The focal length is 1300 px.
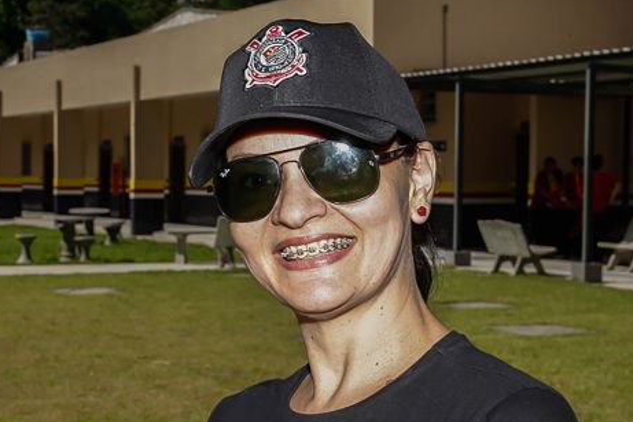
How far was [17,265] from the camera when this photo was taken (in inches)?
809

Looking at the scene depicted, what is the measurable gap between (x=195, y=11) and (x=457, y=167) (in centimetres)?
3578

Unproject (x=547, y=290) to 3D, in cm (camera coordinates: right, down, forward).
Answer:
(285, 98, 1607)

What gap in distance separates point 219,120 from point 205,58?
83.0ft

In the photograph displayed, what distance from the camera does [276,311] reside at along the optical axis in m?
14.1

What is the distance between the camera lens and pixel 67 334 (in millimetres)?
11968

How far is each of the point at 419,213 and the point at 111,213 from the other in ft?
113

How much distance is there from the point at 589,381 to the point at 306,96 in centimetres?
768

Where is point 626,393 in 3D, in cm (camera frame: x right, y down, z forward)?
(205, 121, 860)

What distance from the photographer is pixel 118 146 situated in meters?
36.9

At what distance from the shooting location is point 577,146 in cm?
2348

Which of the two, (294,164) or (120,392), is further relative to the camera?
(120,392)

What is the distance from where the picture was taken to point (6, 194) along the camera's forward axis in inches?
1535

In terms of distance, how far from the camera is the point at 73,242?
22303 millimetres

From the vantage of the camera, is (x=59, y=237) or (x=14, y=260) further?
(x=59, y=237)

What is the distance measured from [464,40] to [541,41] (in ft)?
4.87

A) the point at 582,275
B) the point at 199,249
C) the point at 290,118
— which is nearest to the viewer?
the point at 290,118

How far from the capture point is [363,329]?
188 centimetres

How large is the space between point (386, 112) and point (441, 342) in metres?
0.32

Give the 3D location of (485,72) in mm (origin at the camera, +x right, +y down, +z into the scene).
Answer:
(2477, -2032, 19230)

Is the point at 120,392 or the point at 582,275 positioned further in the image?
the point at 582,275

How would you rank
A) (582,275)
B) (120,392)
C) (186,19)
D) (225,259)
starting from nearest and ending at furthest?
(120,392) < (582,275) < (225,259) < (186,19)

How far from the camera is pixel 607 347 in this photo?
35.9ft
